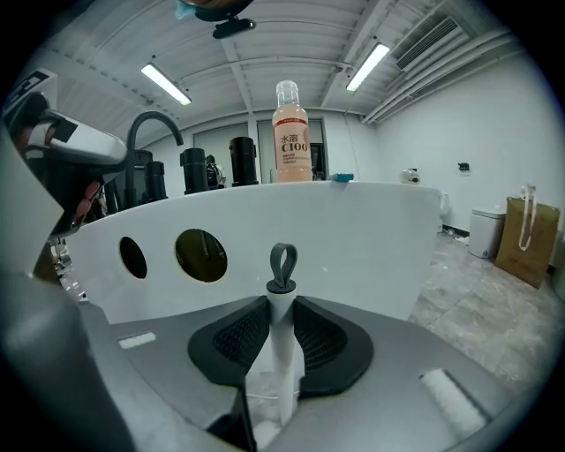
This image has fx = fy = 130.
**Question:** Q: distance between the spot at [243, 267] and the spot at [374, 194] (cm)? A rough figure will do.
**Answer:** About 25 cm.

**Question:** Can you see the white bathtub wall?
**Answer:** Yep.

